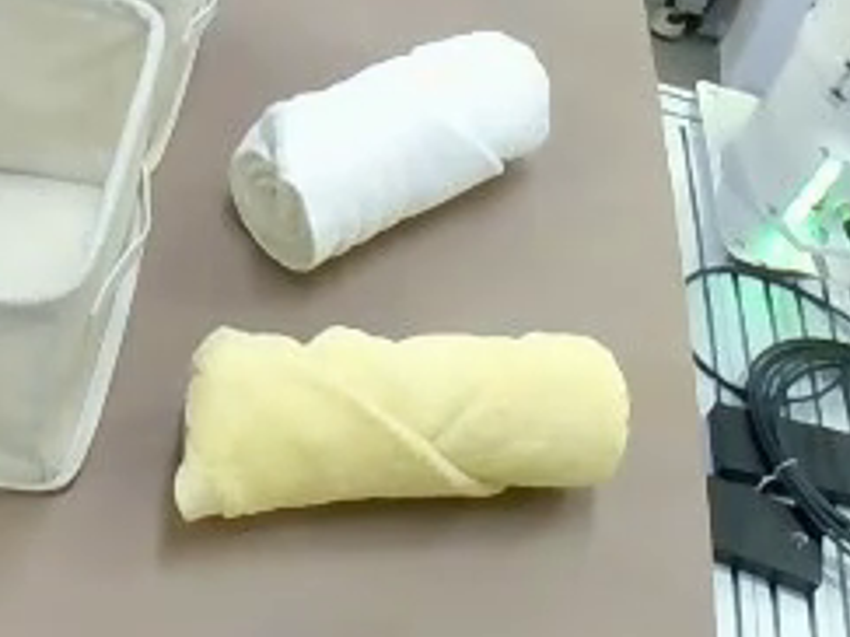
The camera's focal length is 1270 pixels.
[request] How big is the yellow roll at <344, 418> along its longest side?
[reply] 21.6 cm
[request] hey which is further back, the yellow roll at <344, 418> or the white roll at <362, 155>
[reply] the white roll
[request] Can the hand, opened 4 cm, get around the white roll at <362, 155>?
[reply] no
